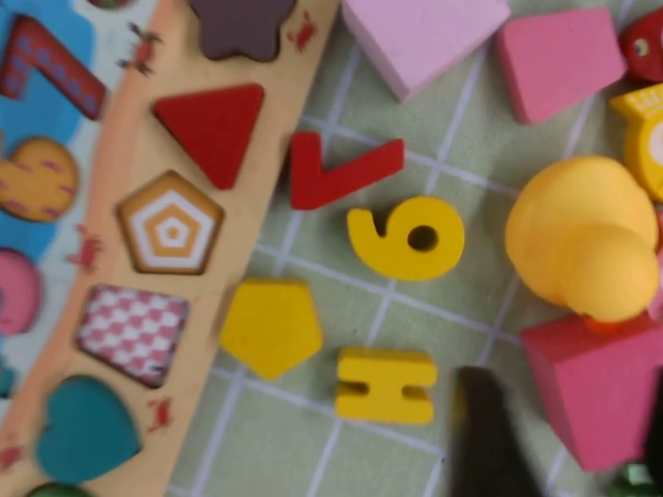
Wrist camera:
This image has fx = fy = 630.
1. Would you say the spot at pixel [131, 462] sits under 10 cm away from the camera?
Nope.
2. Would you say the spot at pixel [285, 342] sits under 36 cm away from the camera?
Yep.
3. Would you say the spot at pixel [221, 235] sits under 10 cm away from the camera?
Nope.
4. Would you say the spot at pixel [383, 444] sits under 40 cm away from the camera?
Yep.
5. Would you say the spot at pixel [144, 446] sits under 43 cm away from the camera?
Yep.
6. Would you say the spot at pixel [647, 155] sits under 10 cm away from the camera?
Nope.
